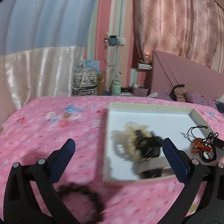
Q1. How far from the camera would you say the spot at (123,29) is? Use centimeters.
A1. 93.0 cm.

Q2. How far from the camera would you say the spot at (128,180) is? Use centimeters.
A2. 13.4 cm.

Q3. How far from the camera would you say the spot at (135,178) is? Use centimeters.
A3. 16.4 cm.

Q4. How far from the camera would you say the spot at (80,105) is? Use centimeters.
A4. 36.2 cm.

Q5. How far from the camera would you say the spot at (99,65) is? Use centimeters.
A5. 116.4 cm.

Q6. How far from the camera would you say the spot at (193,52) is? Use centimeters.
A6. 98.6 cm.

